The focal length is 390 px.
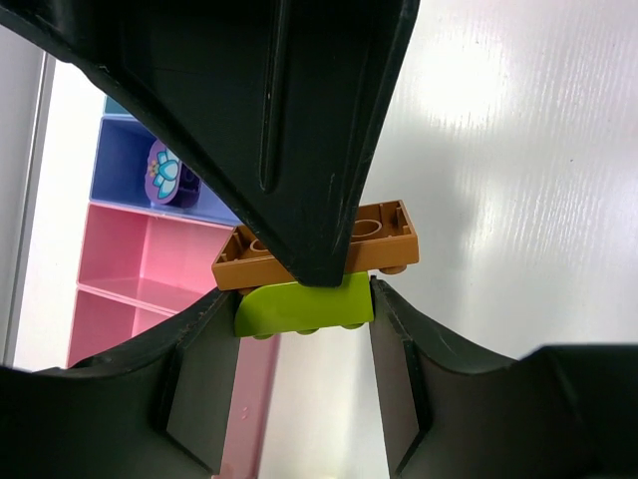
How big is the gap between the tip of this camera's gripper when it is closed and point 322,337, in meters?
0.19

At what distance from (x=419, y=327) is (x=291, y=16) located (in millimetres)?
74

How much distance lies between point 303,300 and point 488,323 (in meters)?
0.21

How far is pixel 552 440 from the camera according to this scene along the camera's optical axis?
38mm

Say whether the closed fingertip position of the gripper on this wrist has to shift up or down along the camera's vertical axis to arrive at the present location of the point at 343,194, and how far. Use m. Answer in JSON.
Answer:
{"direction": "up", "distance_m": 0.030}

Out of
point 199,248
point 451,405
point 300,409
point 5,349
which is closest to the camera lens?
point 451,405

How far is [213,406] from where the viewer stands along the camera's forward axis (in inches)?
4.23

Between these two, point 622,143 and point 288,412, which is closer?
point 622,143

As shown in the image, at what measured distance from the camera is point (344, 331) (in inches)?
12.76

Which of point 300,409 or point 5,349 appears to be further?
point 5,349

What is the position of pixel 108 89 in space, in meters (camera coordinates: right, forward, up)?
(-0.042, 0.076, 0.030)

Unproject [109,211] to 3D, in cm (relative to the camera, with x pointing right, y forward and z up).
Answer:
(-19.4, 35.3, 2.6)

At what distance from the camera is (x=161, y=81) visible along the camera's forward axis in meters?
0.08

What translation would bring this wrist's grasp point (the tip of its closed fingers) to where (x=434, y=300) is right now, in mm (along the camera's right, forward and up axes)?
(92, 150, -28)

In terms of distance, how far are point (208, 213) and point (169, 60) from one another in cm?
30.2

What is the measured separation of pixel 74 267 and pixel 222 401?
16.10 inches

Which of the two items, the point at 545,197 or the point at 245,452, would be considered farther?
the point at 245,452

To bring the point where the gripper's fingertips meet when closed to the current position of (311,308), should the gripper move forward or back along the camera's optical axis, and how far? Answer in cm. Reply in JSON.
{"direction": "back", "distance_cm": 2.4}

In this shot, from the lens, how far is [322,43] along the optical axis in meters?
0.08

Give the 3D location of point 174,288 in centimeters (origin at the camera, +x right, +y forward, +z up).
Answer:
(-14.2, 37.6, -4.7)

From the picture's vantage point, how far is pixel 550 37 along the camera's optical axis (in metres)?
0.28

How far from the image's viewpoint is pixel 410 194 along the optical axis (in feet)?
1.01

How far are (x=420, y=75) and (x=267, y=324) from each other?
260mm

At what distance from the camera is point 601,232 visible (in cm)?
26.2

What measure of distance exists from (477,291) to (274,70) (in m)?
0.25

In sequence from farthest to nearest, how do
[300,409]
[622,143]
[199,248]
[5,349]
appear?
[5,349] > [199,248] > [300,409] > [622,143]

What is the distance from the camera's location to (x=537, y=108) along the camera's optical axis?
0.915 ft
